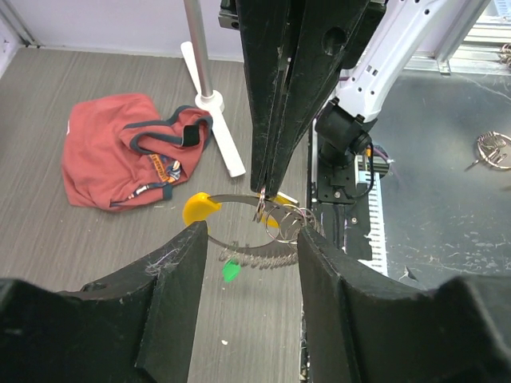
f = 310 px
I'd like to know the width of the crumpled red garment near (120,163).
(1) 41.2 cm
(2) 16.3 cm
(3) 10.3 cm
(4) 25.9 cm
4
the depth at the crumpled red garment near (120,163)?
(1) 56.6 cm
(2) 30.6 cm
1
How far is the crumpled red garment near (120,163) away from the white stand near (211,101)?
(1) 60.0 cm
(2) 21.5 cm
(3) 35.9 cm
2
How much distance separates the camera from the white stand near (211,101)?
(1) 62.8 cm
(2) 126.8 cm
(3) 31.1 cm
1
